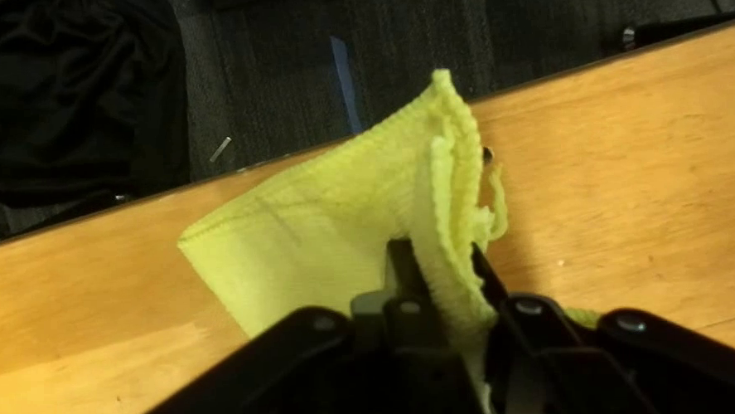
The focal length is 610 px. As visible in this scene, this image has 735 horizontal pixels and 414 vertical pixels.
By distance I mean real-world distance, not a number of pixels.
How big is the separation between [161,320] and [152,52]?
0.876m

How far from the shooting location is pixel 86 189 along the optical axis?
1108 mm

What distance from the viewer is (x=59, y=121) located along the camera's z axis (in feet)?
3.451

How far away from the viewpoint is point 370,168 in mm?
183

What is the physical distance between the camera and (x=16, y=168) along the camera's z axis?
3.522 feet

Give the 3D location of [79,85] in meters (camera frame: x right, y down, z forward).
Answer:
(-0.511, -0.214, 1.040)

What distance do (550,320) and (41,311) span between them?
0.279m

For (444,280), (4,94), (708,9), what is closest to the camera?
(444,280)

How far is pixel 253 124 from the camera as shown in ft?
3.841

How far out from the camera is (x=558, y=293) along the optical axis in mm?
317

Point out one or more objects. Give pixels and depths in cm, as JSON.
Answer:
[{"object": "soft yellow-green cloth", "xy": [322, 228], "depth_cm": 19.6}]

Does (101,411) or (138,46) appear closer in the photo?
(101,411)

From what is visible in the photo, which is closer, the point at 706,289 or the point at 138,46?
the point at 706,289

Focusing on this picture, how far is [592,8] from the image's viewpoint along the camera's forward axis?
114.1 centimetres

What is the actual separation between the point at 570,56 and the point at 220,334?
3.351 feet

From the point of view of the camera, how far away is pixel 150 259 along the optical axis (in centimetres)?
30.4

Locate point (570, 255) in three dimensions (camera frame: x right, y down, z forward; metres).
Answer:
(0.101, 0.024, 0.312)

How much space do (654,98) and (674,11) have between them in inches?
39.36
